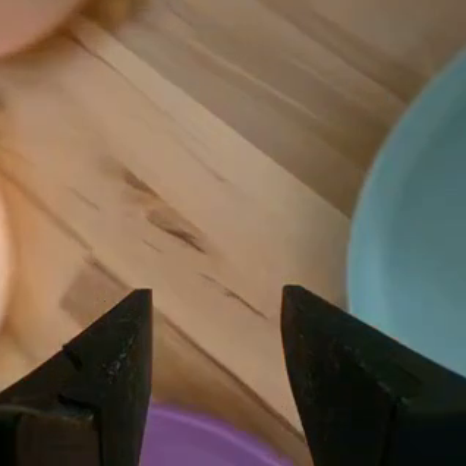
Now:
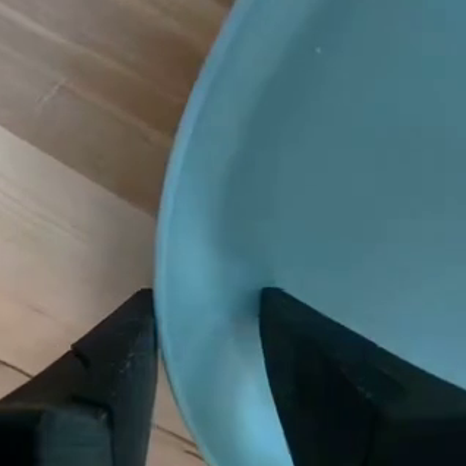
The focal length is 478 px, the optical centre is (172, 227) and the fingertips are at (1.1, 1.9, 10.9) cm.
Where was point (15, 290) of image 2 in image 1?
[254, 250]
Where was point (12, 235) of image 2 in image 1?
[262, 217]
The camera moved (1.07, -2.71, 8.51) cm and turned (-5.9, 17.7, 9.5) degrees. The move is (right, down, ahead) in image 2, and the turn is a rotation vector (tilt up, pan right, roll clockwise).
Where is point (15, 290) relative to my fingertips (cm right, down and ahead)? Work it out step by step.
Same point in image 1: (254, 250)
Lens distortion: small
With the camera's turn undone = (254, 250) rotated by (5.9, -17.7, -9.5) degrees = (104, 199)
Shift in y = 199 - 290 = -91 px
Pixels from centre = 199 - 227 = -28 px
Depth = (focal length * move down - pixels from centre * move ahead) / shift = (478 * (-2.71) - (-28) * 8.51) / (-91) = (-1295.38 - (-238.28)) / (-91) = -1057.1 / (-91) = 11.6 cm
Right of the camera = (x - centre x) * depth / focal length = (15 - 172) * 11.6 / 478 = -3.8 cm
Down from the camera = (y - centre y) * depth / focal length = (290 - 227) * 11.6 / 478 = 1.5 cm
From the fingertips = (right, down, depth) - fingertips = (-3.8, 1.5, 11.6) - (1.1, 1.9, 10.9) = (-4.9, -0.4, 0.7) cm
Between the fingers? maybe
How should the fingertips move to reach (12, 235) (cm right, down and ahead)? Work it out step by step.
Same point in image 1: (262, 217)
Lens distortion: small
With the camera's turn undone = (262, 217) rotated by (5.9, -17.7, -9.5) degrees = (107, 165)
Shift in x = 107 - 12 = 95 px
Pixels from centre = 107 - 172 = -65 px
Depth = (focal length * move right - pixels from centre * move ahead) / shift = (478 * 1.07 - (-65) * 8.51) / 95 = (511.46 - (-553.15)) / 95 = 1064.61 / 95 = 11.2 cm
Right of the camera = (x - centre x) * depth / focal length = (12 - 172) * 11.2 / 478 = -3.7 cm
Down from the camera = (y - centre y) * depth / focal length = (235 - 227) * 11.2 / 478 = 0.2 cm
From the fingertips = (right, down, depth) - fingertips = (-3.7, 0.2, 11.2) - (1.1, 1.9, 10.9) = (-4.8, -1.7, 0.3) cm
Between the fingers? maybe
